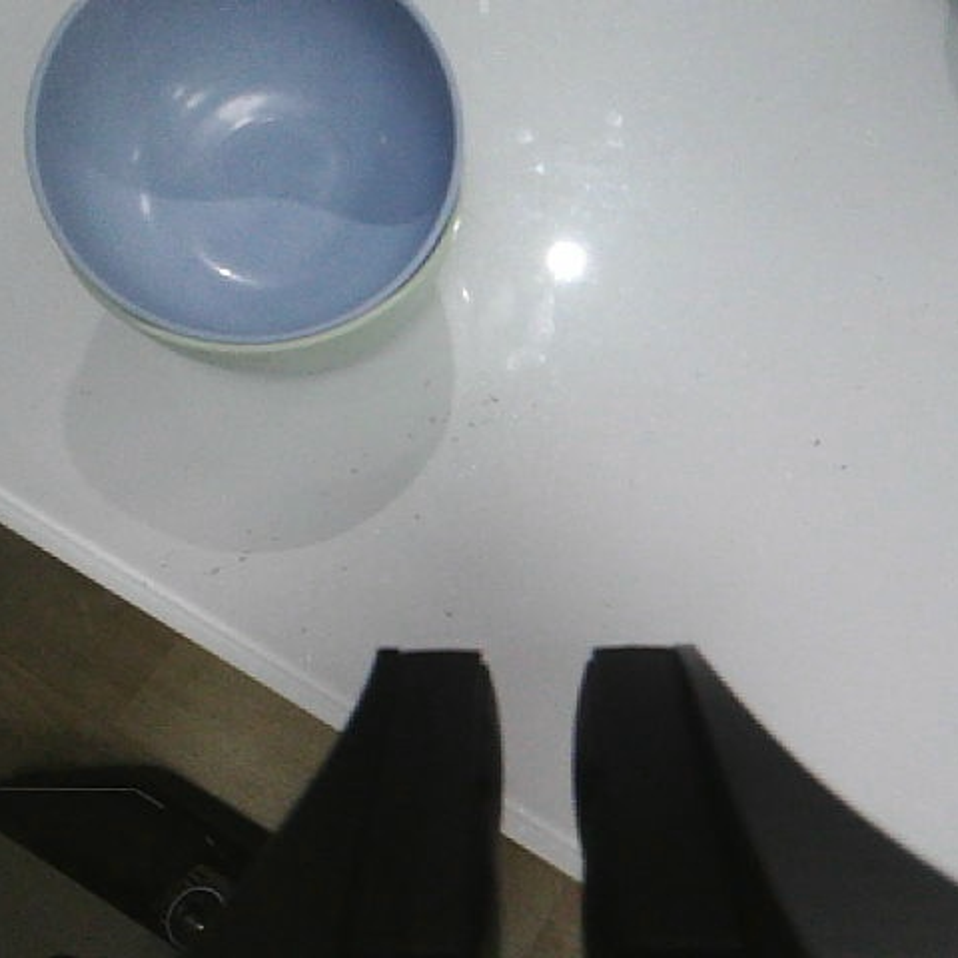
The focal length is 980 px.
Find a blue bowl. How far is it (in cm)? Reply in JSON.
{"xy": [246, 160], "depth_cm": 36.6}
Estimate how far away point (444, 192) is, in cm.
31.7
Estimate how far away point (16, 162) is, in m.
0.393
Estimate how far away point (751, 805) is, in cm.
8.2
